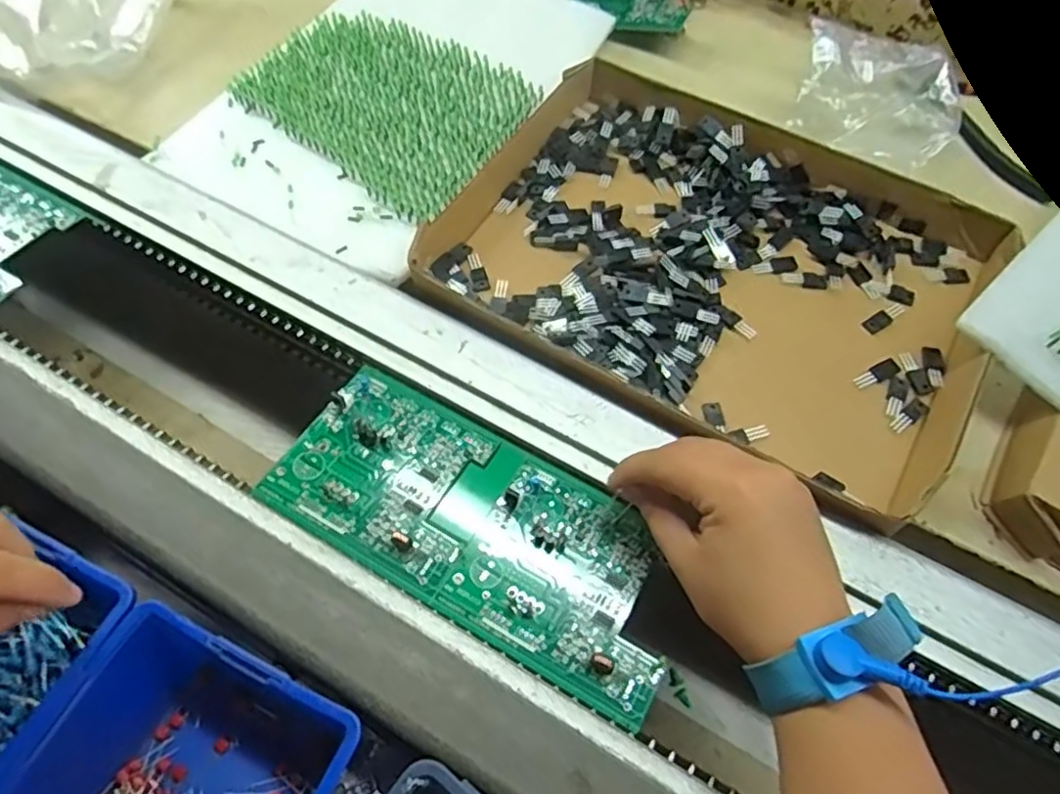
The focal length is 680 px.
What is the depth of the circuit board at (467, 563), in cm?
34.2
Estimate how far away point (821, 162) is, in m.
0.400
